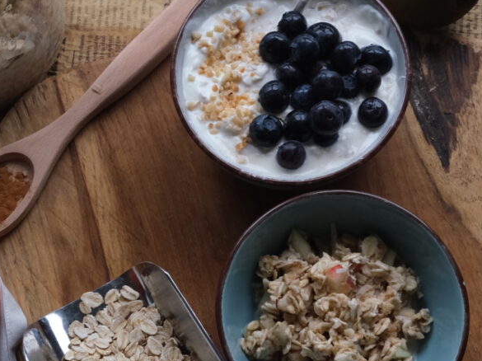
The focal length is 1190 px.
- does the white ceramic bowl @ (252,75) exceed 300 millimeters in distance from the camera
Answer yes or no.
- yes
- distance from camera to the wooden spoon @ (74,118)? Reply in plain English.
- The camera is 628 millimeters from the wooden spoon @ (74,118).
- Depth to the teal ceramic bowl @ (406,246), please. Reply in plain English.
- Depth: 585 millimeters.
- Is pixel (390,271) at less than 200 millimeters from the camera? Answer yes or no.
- no
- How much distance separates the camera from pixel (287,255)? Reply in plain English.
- Pixel (287,255) sits about 587 millimeters away.
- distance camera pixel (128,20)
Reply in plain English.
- Maybe 665 millimeters.
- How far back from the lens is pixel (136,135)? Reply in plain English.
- 633 millimeters or so.
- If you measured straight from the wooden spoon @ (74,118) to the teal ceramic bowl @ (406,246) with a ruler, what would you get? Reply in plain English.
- The distance is about 186 millimeters.
